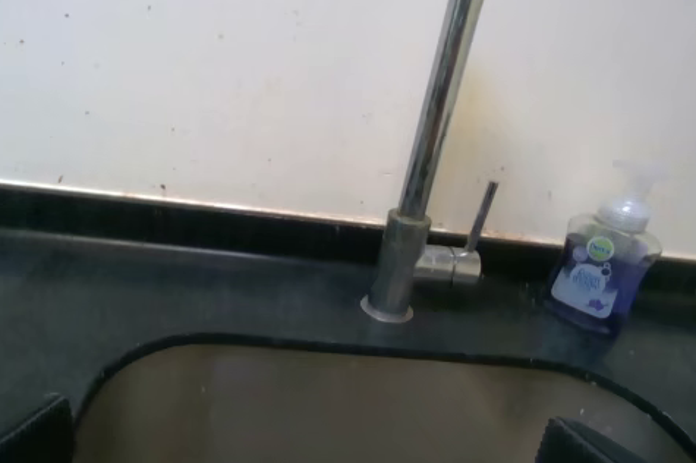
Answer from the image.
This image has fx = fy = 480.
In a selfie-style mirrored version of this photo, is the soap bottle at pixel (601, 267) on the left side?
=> yes
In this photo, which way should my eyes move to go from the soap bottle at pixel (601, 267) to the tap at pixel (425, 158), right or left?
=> left
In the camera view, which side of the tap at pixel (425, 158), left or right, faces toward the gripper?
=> left
